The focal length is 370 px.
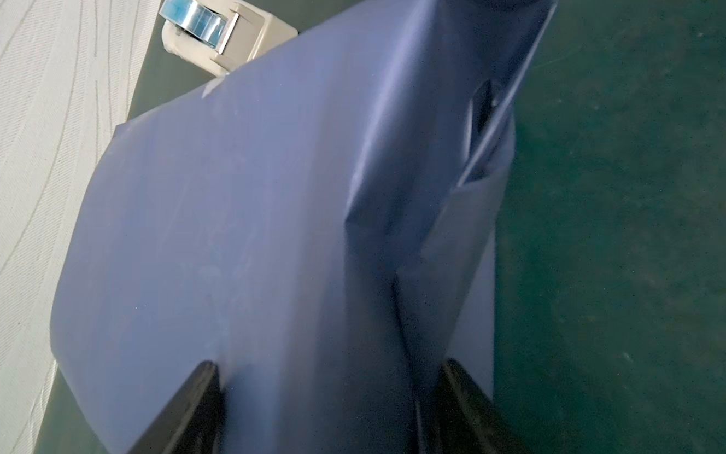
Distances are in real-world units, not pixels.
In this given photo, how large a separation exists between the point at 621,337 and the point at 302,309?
0.09 metres

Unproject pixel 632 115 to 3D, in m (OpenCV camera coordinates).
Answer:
(0.082, -0.033, 0.118)

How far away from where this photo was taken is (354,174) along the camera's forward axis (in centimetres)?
7.5

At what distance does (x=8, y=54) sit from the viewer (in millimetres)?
335

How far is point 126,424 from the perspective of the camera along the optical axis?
12.6 cm

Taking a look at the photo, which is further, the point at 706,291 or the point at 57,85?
the point at 57,85

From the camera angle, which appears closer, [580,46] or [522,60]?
[522,60]

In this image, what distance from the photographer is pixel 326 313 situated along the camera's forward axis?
76 millimetres

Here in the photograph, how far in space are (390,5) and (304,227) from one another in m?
0.05

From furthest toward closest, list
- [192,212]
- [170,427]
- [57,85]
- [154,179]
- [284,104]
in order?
[57,85] → [154,179] → [192,212] → [284,104] → [170,427]

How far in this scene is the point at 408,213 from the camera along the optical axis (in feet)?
0.27

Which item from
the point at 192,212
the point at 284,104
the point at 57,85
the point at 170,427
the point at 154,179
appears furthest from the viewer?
the point at 57,85

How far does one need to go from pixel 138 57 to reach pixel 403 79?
1.677 ft

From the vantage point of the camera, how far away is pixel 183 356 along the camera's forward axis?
106mm

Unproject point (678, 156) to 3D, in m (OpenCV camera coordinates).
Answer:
(0.088, -0.019, 0.111)

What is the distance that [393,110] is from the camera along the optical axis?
0.244 feet

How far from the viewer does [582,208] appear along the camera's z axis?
12.3 cm

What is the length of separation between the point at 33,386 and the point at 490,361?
1.586 ft

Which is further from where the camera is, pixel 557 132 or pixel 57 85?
pixel 57 85

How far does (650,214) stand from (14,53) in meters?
0.53

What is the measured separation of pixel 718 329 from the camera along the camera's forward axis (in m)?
0.10

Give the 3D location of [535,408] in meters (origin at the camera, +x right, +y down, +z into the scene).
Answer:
(0.051, 0.050, 0.124)

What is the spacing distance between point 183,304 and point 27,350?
0.42 metres
